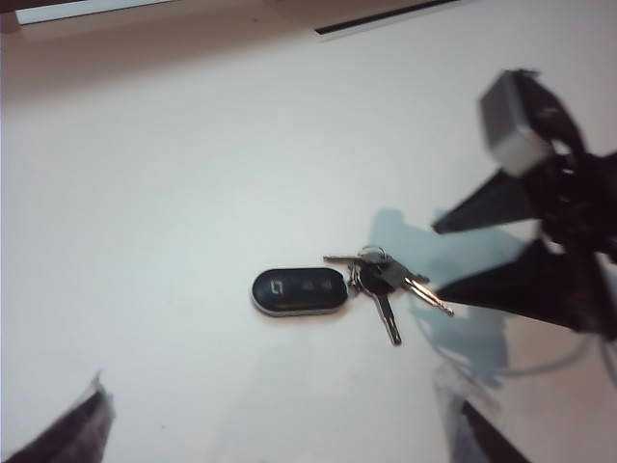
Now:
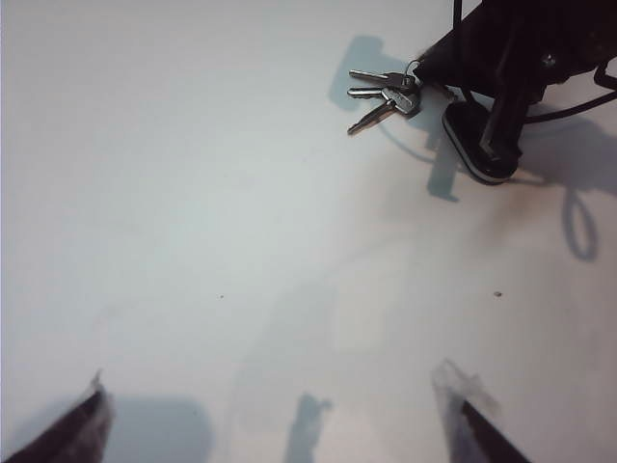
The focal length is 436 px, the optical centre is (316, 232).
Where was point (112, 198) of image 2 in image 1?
[55, 332]
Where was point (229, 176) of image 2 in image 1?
[173, 302]
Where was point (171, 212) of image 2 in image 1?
[114, 343]
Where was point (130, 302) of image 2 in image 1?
hidden
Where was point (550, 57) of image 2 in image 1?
moved
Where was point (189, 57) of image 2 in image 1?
[137, 190]
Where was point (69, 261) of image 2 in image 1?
[10, 401]
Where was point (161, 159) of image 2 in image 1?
[107, 289]
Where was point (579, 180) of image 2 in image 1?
hidden
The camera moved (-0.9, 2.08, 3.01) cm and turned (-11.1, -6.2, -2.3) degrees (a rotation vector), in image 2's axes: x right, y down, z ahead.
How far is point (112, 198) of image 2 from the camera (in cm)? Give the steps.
In image 1: (55, 332)
Lens distortion: small
With the camera's turn undone = (55, 332) rotated by (11.1, 6.2, 2.3) degrees = (118, 234)
Shift in y = 234 - 198 = 36 px
Pixels from centre = 234 - 232 = 2 px
Depth = (focal length * move down - pixels from centre * move ahead) / shift = (436 * 2.08 - 2 * 3.01) / 36 = (906.88 - 6.02) / 36 = 900.86 / 36 = 25.0 cm
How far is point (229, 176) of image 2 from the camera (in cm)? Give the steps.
In image 1: (173, 302)
Lens distortion: small
With the camera's turn undone = (173, 302) rotated by (11.1, 6.2, 2.3) degrees = (224, 211)
Shift in y = 211 - 176 = 35 px
Pixels from centre = 211 - 232 = -21 px
Depth = (focal length * move down - pixels from centre * move ahead) / shift = (436 * 2.08 - (-21) * 3.01) / 35 = (906.88 - (-63.21)) / 35 = 970.09 / 35 = 27.7 cm
